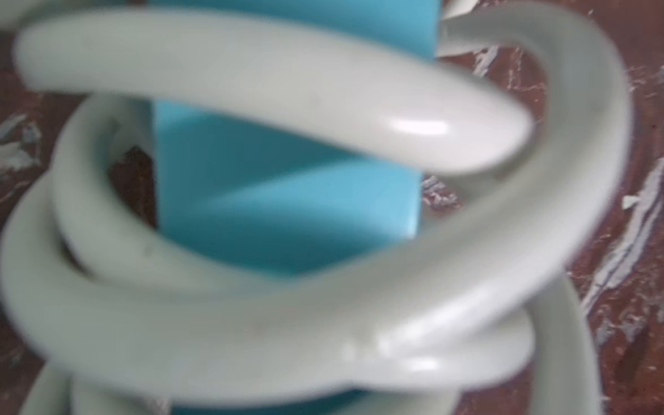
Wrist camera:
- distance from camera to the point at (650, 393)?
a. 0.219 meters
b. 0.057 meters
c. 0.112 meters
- a
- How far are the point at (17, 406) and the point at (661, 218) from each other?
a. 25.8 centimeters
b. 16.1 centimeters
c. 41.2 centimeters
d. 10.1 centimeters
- a
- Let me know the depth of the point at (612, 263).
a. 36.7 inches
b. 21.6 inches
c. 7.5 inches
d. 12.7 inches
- c
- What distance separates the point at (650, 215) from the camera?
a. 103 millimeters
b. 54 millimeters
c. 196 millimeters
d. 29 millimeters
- c
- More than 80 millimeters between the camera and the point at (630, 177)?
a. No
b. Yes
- b
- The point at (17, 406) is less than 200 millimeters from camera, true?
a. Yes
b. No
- a
